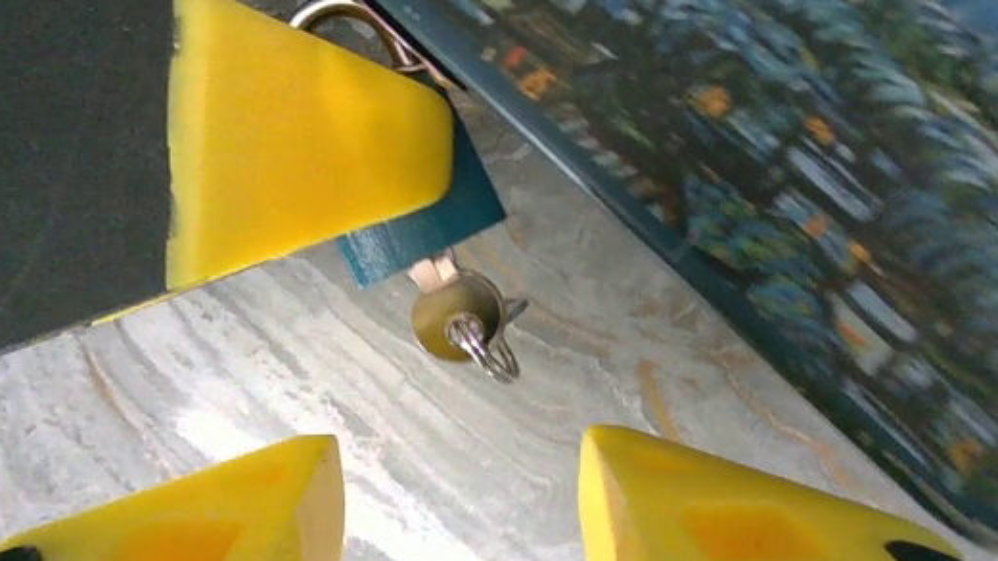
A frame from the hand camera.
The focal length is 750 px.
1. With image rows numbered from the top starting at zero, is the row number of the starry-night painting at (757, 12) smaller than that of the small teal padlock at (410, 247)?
yes
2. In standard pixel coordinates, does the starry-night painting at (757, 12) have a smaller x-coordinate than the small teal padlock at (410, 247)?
no
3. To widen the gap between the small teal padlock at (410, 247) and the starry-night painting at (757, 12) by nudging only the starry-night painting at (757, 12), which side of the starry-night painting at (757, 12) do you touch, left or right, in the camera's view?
left
